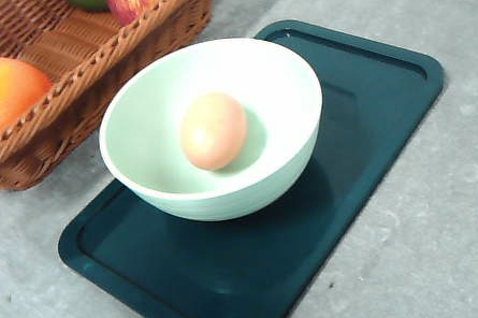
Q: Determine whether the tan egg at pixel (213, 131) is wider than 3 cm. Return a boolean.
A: true
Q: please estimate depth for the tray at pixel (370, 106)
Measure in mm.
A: about 352 mm
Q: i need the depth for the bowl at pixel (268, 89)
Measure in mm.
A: about 330 mm
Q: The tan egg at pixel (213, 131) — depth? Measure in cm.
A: about 30.9 cm
